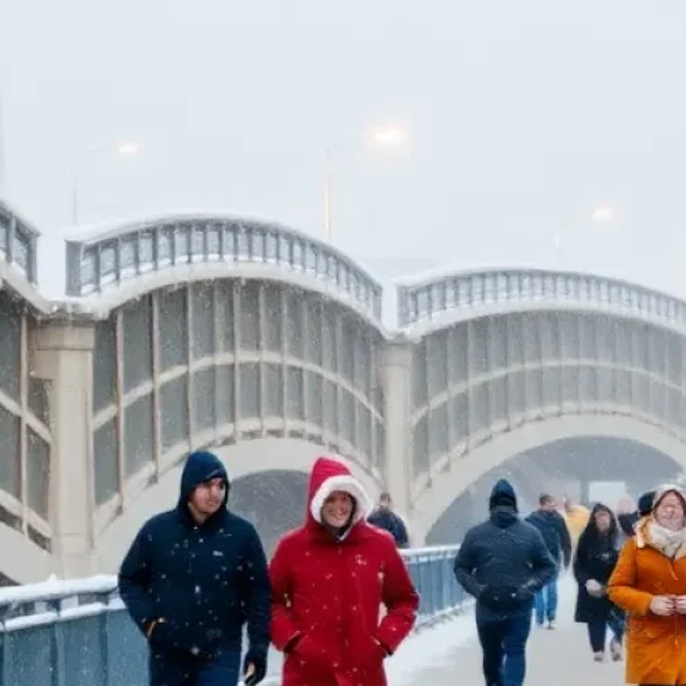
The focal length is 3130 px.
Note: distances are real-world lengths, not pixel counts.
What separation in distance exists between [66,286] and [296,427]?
1491 cm

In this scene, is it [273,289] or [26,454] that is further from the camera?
[273,289]

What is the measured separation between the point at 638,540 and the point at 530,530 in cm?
604

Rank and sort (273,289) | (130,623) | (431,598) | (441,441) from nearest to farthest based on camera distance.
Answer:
(130,623) → (431,598) → (273,289) → (441,441)

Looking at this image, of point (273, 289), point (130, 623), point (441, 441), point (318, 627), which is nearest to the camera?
point (318, 627)

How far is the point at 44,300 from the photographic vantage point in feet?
147

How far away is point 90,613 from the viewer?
57.0ft

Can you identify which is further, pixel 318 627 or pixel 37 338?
pixel 37 338

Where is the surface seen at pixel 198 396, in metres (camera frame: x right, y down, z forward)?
(-2.54, 0.94, 55.08)

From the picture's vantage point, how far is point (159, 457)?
2026 inches

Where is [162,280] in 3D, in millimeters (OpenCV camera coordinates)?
(-2927, -1007, 50815)

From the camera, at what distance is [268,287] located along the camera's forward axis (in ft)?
197

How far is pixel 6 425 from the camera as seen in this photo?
4422cm

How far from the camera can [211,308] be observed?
5628 cm

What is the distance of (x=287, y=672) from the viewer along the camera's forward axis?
12.6 meters

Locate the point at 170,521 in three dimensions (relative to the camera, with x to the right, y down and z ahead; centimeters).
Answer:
(-75, 77, 1362)

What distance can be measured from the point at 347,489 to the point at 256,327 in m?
47.2

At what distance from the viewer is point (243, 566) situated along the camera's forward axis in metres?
13.5

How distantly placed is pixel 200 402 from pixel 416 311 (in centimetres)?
1915

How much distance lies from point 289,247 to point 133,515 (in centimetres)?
1254

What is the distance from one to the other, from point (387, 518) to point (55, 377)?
47.1 ft

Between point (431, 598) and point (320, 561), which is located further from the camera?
point (431, 598)

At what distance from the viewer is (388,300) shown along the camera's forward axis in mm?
72493
